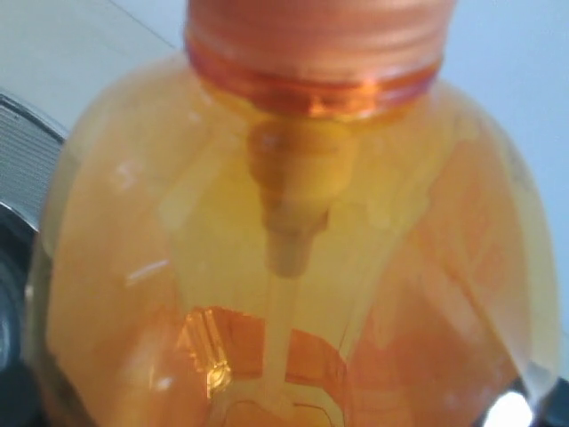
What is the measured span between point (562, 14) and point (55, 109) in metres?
0.362

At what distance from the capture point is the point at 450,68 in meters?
0.348

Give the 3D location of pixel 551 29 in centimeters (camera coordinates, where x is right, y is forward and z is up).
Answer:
(18.7, 30.8, 11.5)

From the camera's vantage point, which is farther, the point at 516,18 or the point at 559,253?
the point at 559,253

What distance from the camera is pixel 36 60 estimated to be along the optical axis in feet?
1.132

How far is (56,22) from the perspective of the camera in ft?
1.266

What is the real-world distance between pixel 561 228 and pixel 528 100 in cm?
12.1

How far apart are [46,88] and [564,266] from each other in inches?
18.11

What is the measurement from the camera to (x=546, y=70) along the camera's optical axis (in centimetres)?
32.3

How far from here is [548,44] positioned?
314 mm

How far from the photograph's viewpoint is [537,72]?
0.326 m

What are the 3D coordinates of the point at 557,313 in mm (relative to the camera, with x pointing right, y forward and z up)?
(260, 419, -112)

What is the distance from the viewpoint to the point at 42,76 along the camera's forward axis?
1.106 ft

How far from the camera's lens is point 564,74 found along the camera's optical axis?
0.320 meters

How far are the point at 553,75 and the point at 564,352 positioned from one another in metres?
0.259

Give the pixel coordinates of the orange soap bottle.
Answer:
(293,268)
